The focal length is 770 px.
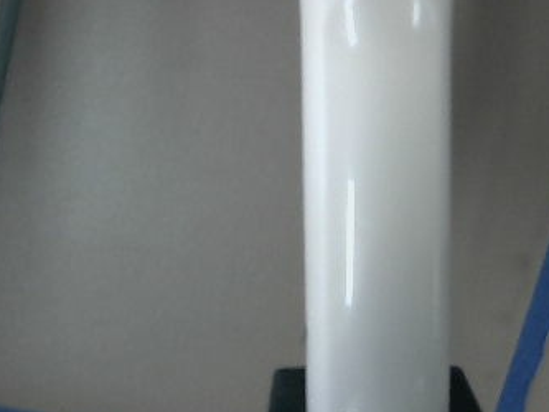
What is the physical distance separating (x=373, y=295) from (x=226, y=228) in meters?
0.125

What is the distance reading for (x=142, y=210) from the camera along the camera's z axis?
239mm

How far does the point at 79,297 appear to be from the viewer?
0.252 metres

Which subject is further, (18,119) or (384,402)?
(18,119)

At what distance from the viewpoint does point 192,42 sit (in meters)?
0.219

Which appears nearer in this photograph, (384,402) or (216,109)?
(384,402)

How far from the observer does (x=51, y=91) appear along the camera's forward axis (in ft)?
0.749

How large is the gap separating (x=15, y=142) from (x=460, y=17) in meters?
0.137

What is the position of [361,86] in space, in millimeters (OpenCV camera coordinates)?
(13, -18, 116)

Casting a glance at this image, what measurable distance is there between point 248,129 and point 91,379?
10.2 centimetres

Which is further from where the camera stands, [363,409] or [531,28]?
[531,28]

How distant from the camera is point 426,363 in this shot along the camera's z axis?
0.122m

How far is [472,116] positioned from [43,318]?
151mm

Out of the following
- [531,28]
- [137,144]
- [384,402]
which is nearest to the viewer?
[384,402]

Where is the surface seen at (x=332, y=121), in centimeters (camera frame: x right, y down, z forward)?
(0.9, -1.3, 11.7)

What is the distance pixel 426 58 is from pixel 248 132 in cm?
11.3

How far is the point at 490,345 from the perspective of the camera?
0.246 m

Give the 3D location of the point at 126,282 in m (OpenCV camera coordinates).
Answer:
(-0.047, 0.024, 0.249)

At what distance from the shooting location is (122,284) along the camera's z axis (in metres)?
0.249

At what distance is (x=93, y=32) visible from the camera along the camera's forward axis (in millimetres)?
221

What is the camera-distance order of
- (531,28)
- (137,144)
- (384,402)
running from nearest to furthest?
(384,402), (531,28), (137,144)

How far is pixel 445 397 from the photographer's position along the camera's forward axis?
129 millimetres

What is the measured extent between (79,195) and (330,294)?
0.138m
